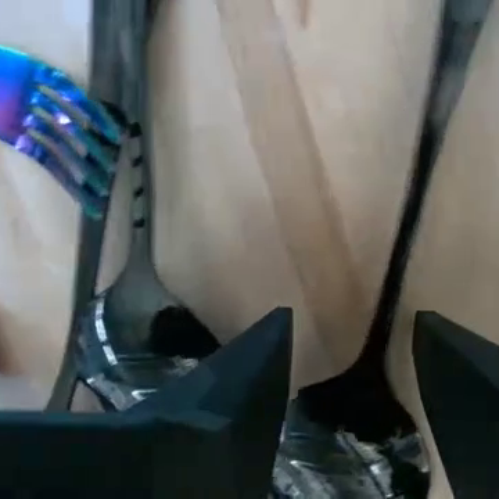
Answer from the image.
- what's the forward distance to the dark utensil at <413, 208> from the fingertips along the approach axis
Tell me briefly.
- Around 1.2 centimetres to go.
- left/right distance from the fingertips to the dark utensil at <413, 208>
Tell me briefly.
- Something like 1.5 centimetres to the right.
- Q: in the gripper's own frame, how should the end effector translate to align with the iridescent fork at <32, 111>? Answer in a sentence.
- You'd go 8.7 centimetres to the left and 5.0 centimetres up.
- tool tip to the handle at <434, 126>, in tool frame
Answer in a sentence.
- You'd move 1.9 centimetres to the right, 4.7 centimetres up and 1.3 centimetres forward.
- Depth reading at the iridescent fork at <32, 111>? Answer in a sentence.
- The depth is 12.2 centimetres.
- For alignment with the dark utensil at <413, 208>, how much vertical motion in the tool frame does the gripper need? Answer in a sentence.
- Jog 2.8 centimetres up.
